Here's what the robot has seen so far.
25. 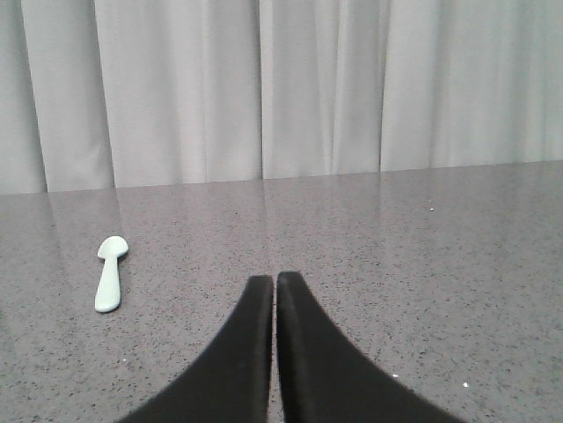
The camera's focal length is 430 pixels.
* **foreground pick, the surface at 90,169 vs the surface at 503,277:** The surface at 503,277.
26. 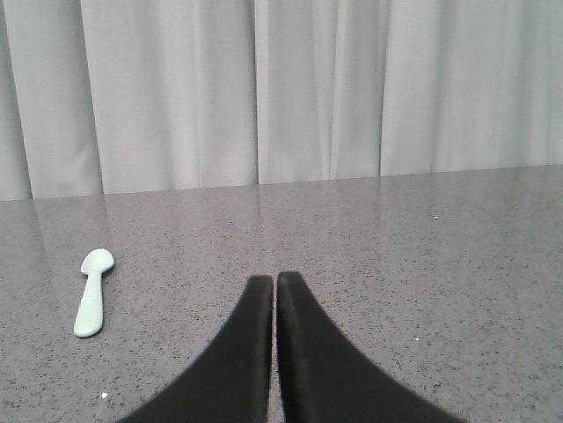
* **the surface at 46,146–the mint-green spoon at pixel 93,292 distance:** 431mm.
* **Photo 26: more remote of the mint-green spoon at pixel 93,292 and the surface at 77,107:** The surface at 77,107.
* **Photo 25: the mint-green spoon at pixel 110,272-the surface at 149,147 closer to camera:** The mint-green spoon at pixel 110,272.
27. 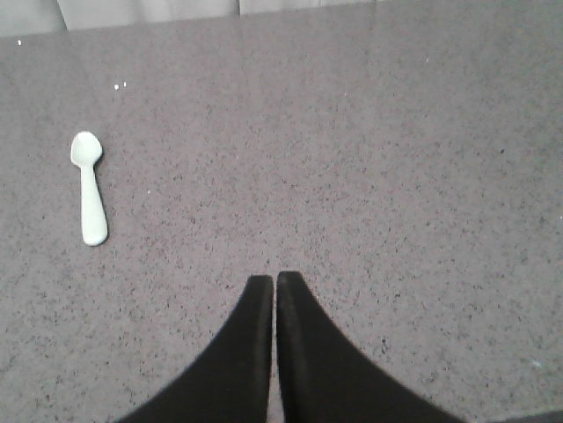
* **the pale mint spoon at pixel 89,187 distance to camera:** 437mm.
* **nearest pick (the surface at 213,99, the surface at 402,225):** The surface at 402,225.
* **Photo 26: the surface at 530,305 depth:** 376mm.
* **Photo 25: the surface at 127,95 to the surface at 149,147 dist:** 98mm.
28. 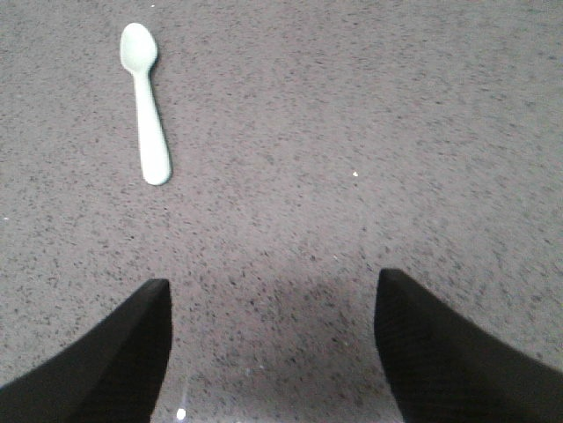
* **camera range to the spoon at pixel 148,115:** 355mm.
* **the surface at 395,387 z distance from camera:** 107mm.
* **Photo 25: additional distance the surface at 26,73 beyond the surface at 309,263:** 279mm.
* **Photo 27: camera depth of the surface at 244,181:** 449mm.
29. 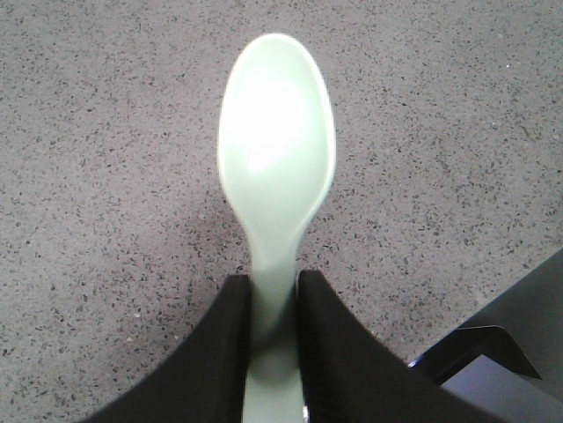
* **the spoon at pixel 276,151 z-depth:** 119mm.
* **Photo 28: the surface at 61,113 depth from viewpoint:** 378mm.
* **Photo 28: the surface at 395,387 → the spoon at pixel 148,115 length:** 302mm.
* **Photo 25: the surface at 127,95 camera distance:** 768mm.
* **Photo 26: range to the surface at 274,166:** 796mm.
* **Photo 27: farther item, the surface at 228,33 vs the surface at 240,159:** The surface at 228,33.
